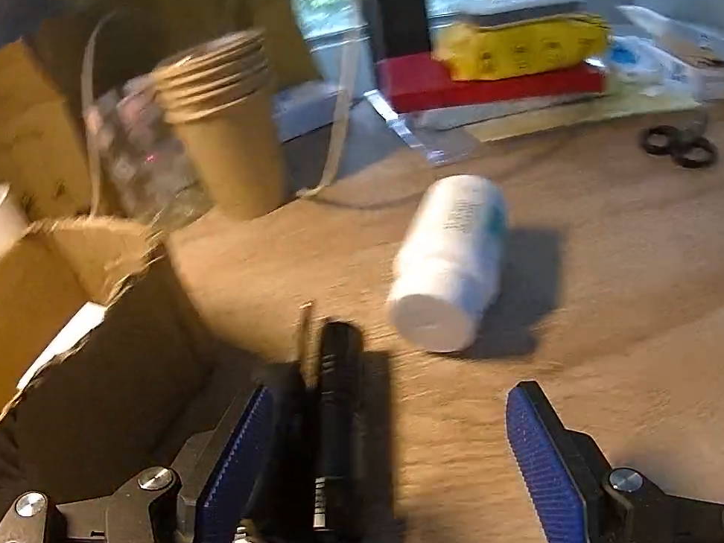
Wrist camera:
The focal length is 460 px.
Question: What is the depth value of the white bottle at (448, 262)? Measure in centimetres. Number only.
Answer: 17.1

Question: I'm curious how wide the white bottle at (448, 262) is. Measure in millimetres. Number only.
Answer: 42

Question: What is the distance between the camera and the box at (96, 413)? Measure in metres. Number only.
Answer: 0.134

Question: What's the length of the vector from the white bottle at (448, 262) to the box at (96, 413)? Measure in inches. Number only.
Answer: 5.6

